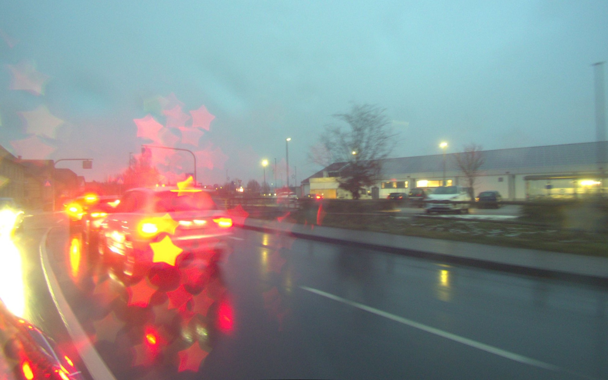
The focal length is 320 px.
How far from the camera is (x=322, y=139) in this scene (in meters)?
21.5

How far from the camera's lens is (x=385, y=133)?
64.1ft

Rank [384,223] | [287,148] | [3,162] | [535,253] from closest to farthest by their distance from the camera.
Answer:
[535,253] < [384,223] < [287,148] < [3,162]

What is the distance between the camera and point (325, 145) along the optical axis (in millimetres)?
21032

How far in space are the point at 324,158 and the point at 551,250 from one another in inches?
589

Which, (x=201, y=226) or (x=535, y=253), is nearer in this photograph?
(x=201, y=226)

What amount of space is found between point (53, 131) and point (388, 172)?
36041 mm

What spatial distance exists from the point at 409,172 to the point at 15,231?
43275mm

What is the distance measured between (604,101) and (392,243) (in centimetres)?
1074

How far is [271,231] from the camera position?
42.2ft

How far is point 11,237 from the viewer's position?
42.3 ft

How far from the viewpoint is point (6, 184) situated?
148 feet

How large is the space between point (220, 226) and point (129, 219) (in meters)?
1.62

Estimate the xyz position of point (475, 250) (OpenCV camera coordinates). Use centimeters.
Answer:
(475, 161, 851)

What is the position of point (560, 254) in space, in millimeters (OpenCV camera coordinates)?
(5899, 1443, 7118)

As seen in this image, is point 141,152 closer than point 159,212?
No

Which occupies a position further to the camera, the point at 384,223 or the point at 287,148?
the point at 287,148

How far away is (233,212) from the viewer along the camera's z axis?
20.0 feet

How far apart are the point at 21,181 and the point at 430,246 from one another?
66.6 meters

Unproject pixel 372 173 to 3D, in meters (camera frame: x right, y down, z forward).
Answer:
(4.79, -0.98, 20.54)

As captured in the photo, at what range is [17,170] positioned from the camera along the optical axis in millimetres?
50646

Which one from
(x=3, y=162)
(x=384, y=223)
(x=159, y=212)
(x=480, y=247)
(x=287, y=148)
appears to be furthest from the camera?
(x=3, y=162)

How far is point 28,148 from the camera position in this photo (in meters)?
33.4
